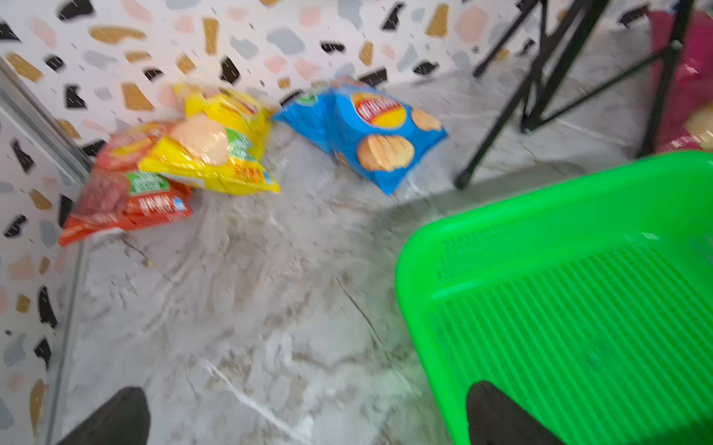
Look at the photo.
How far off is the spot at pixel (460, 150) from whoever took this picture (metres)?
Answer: I'd say 0.498 m.
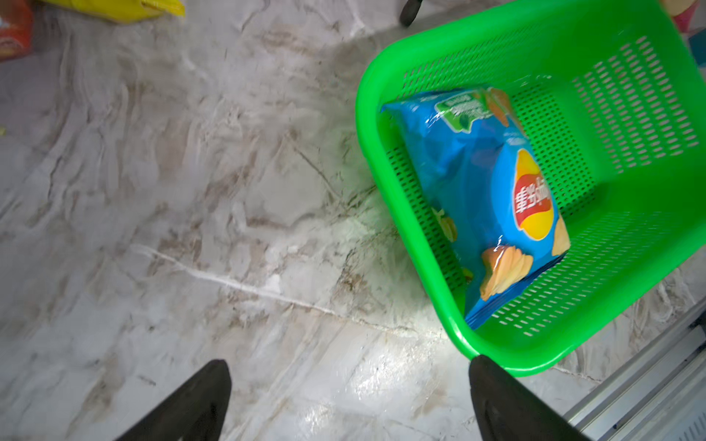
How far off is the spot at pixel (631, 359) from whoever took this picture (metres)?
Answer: I'd say 0.321 m.
